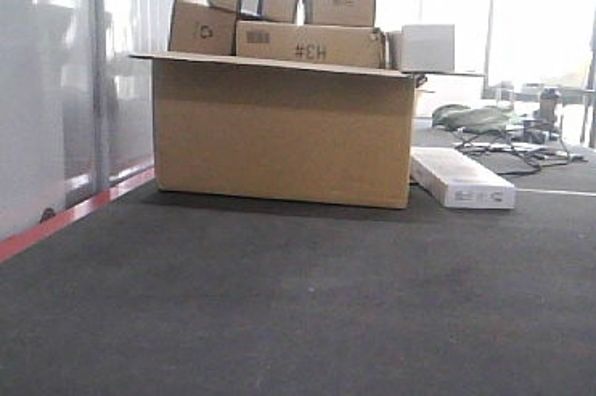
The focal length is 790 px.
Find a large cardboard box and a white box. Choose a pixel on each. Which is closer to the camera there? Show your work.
Large cardboard box: pixel (246, 125), depth ≈ 137.6 cm
White box: pixel (457, 178), depth ≈ 154.4 cm
Depths: 137.6 < 154.4
Answer: large cardboard box
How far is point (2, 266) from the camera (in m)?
0.909
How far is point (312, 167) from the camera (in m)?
1.402
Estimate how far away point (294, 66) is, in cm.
125.8
